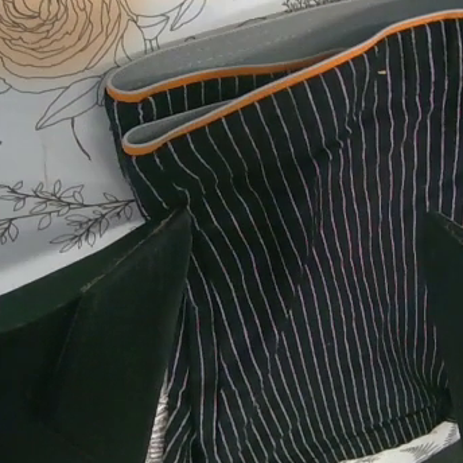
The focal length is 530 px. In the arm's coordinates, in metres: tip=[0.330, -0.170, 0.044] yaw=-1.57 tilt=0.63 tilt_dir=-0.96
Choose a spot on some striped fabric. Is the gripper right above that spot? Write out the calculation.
Striped fabric: pixel (308, 368)
Spot straight below the gripper: (278, 195)
Offset right in the image ~ 0.014 m
Offset up in the image ~ -0.093 m
Image right, in the arm's axes = (cos(yaw), sin(yaw)) = (cos(-1.57), sin(-1.57)) = (0.001, -1.000)
Image up, in the arm's axes = (-sin(yaw), cos(yaw)) = (1.000, 0.001)
Move = offset right * image right + offset up * image up = 0.014 * (0.001, -1.000) + (-0.093) * (1.000, 0.001) = (-0.093, -0.014) m
Goal = tip + move = (0.330, -0.170) + (-0.093, -0.014) = (0.237, -0.184) m
Length of the move = sqrt((-0.093)**2 + (-0.014)**2) = 0.094 m
Lined up (within 0.02 m)? 0.094 >= 0.02, so no
